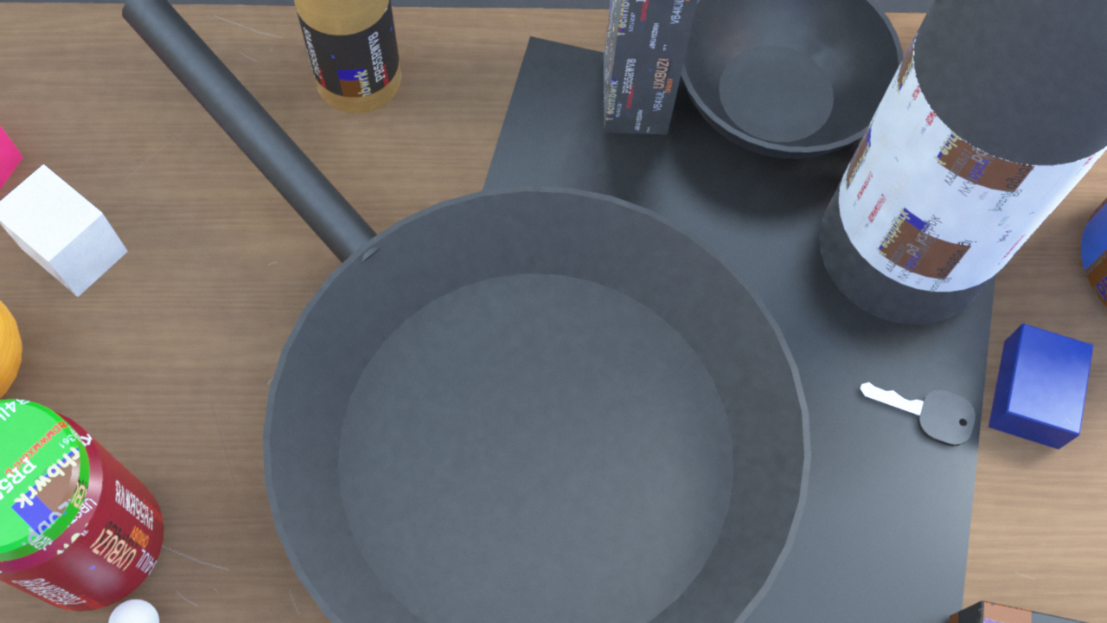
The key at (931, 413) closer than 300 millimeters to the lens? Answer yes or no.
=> No
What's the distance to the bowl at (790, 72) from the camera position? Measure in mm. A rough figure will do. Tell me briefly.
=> It's roughly 643 millimeters from the lens.
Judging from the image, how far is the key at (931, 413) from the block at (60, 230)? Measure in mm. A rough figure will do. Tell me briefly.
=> Somewhere around 424 millimeters.
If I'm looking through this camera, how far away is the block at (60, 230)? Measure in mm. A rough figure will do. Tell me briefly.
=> Roughly 550 millimeters from the viewpoint.
